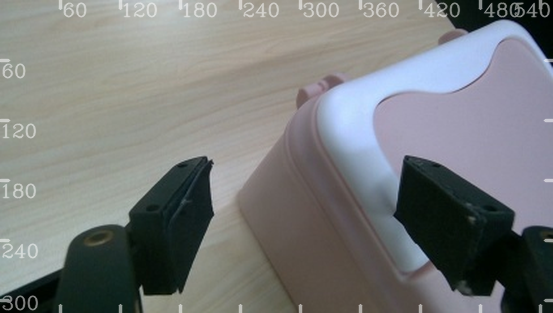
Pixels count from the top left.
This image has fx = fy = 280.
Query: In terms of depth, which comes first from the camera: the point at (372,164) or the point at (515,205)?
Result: It looks like the point at (372,164) is nearer.
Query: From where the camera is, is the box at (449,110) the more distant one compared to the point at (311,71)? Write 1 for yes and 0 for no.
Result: 0
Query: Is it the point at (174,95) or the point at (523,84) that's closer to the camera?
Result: The point at (523,84).
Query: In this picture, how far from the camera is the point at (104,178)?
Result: Somewhere near 21.5 cm.
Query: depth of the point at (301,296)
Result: Its depth is about 20.9 cm.
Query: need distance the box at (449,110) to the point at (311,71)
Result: Around 20.3 cm, point to point.
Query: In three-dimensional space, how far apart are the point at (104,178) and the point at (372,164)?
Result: Approximately 19.8 cm.
